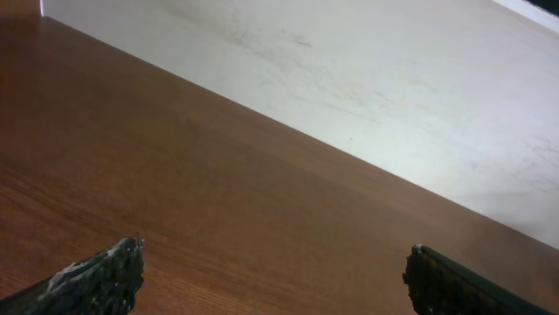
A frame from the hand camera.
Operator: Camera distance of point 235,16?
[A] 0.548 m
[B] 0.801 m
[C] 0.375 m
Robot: A
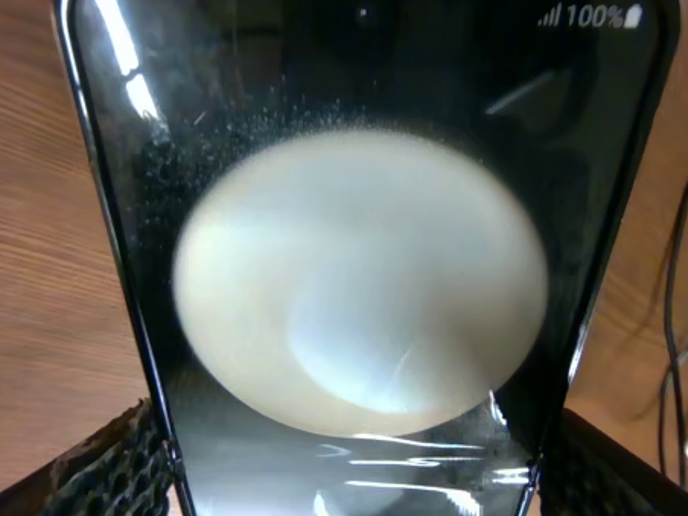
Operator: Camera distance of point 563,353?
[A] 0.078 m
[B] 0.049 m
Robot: A
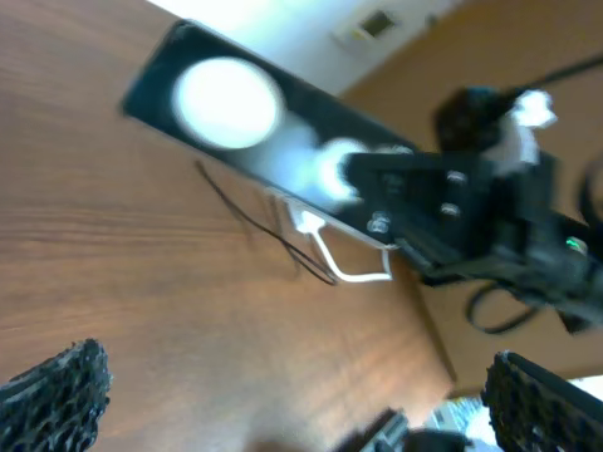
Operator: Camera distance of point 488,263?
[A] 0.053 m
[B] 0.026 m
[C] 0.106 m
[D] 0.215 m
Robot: D
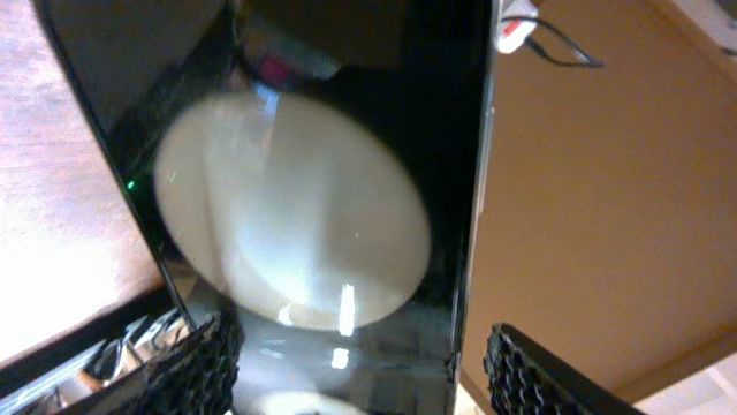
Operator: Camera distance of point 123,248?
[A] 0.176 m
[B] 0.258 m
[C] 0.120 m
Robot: B
